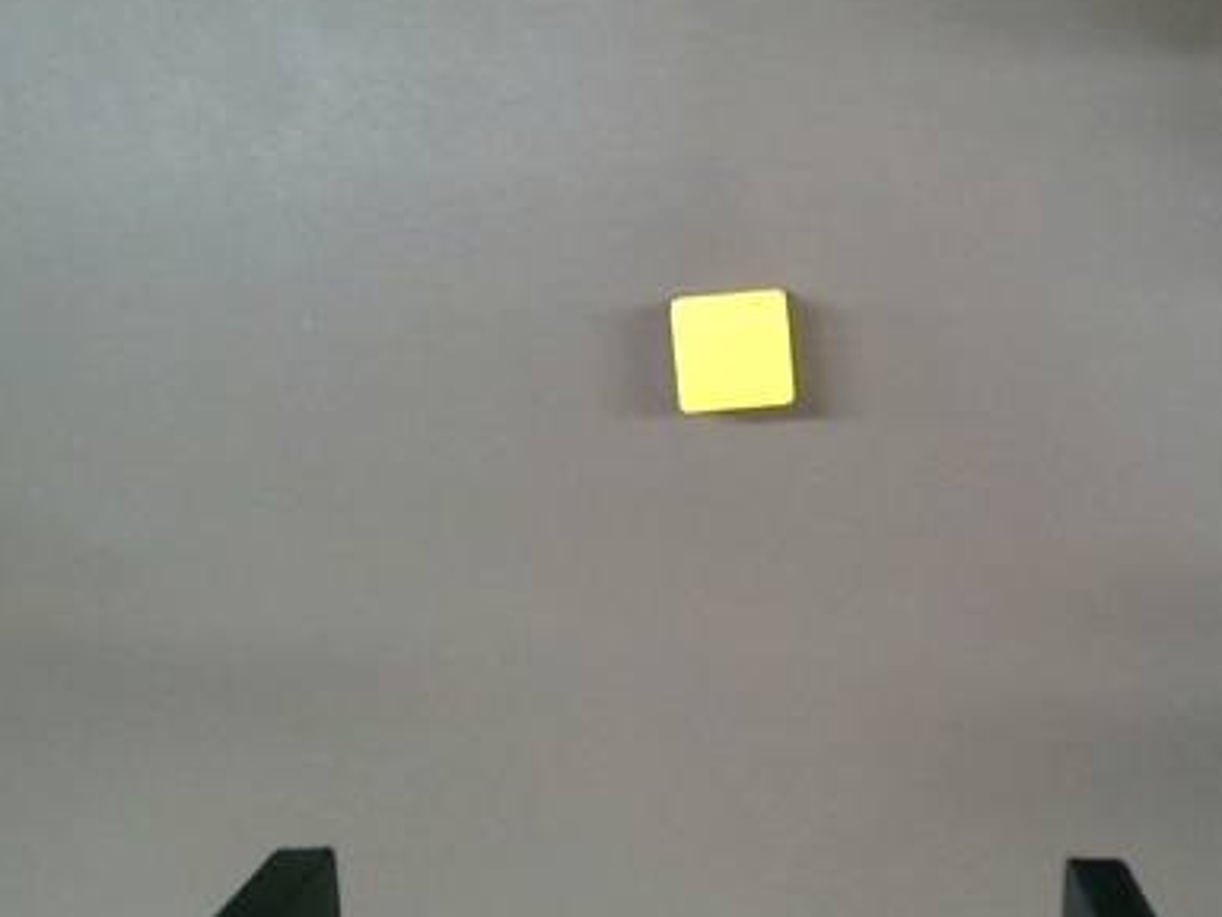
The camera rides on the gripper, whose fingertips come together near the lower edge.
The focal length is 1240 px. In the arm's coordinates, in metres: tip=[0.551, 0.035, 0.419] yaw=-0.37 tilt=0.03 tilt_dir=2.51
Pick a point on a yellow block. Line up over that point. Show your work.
Yellow block: at (733, 339)
Where the gripper would land: (788, 470)
Gap right in the image ≈ -0.021 m
Gap up in the image ≈ 0.065 m
Image right, in the arm's axes = (cos(yaw), sin(yaw)) = (cos(-0.37), sin(-0.37)) = (0.932, -0.362)
Image up, in the arm's axes = (-sin(yaw), cos(yaw)) = (0.362, 0.932)
Move = gap right × image right + gap up × image up = -0.021 × (0.932, -0.362) + 0.065 × (0.362, 0.932) = (0.004, 0.068) m
Target = tip + move = (0.551, 0.035) + (0.004, 0.068) = (0.555, 0.103) m
Distance to move = √(0.004² + 0.068²) = 0.068 m
Already lined up (within 0.02 m)? 0.068 ≥ 0.02, so no
